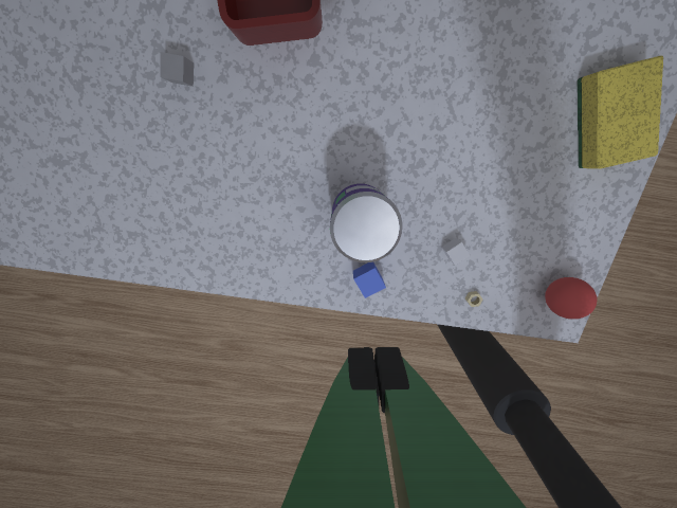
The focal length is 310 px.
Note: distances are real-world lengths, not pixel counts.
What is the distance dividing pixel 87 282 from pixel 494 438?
7.410 ft

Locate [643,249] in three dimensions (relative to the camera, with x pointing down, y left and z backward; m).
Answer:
(-0.022, -1.385, -1.413)

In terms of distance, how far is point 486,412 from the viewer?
66.27 inches

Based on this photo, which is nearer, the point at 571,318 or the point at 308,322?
the point at 571,318

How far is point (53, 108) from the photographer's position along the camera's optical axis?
38.2 cm

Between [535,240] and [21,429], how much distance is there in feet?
8.539

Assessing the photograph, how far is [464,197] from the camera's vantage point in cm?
41.3

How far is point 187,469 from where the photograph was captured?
1809mm

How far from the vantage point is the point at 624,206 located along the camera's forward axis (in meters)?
0.416

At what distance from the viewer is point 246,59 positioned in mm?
366

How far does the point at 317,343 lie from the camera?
5.121 feet

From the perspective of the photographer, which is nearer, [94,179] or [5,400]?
[94,179]

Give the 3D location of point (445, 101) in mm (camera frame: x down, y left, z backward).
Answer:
(-186, -131, -379)

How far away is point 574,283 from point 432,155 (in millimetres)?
251

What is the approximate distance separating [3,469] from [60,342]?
1.014 meters

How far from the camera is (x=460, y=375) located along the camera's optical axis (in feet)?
5.295

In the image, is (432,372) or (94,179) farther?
(432,372)

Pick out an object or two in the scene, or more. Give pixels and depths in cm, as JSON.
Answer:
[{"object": "sponge", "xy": [619, 113], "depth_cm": 35.1}, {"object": "can", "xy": [364, 223], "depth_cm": 31.2}, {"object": "cube", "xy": [368, 279], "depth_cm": 41.3}, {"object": "ball", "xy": [570, 297], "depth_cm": 40.1}, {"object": "block", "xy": [177, 69], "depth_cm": 34.7}, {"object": "nut", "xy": [476, 302], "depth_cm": 45.1}]
